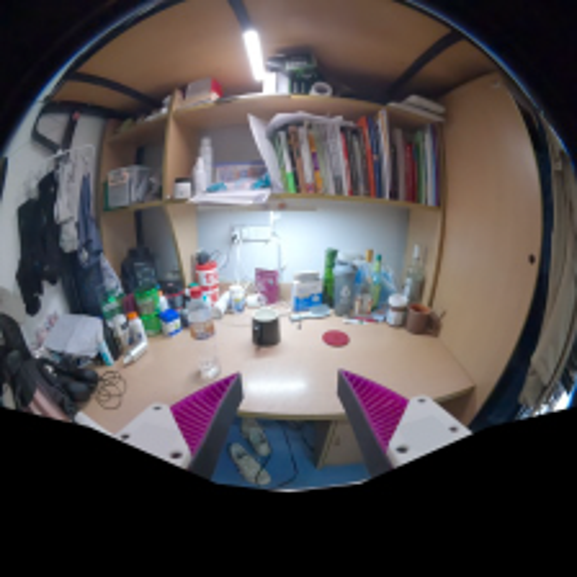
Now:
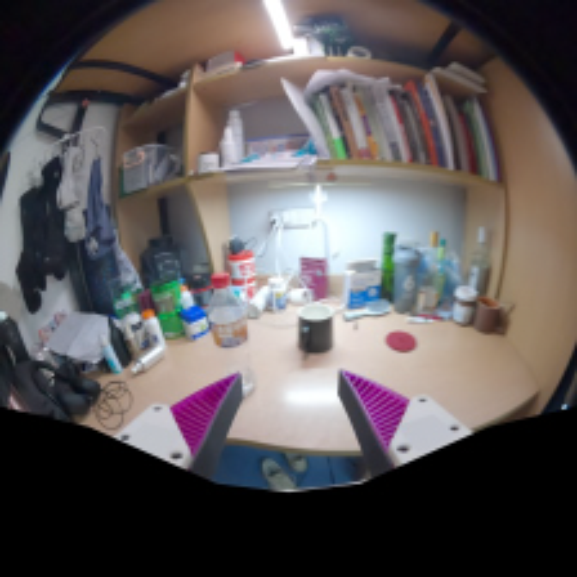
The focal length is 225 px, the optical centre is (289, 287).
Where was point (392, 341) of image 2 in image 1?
[330, 338]
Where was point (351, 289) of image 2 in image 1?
[297, 296]
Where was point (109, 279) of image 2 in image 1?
[97, 285]
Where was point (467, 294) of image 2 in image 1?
[399, 302]
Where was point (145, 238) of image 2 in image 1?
[125, 247]
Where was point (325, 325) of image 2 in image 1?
[273, 325]
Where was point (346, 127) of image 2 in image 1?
[298, 163]
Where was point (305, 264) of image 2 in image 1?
[259, 274]
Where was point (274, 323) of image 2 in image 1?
[234, 322]
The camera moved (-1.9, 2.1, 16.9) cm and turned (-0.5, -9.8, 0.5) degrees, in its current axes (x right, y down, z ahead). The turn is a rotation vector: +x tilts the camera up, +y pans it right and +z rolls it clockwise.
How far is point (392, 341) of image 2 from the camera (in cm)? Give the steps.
Match in image 1: (330, 338)
Lens distortion: too large to triangulate
Estimated depth ~ 56.0 cm
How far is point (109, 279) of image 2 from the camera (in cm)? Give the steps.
Match in image 1: (97, 285)
Lens distortion: too large to triangulate
Estimated depth ~ 60.6 cm
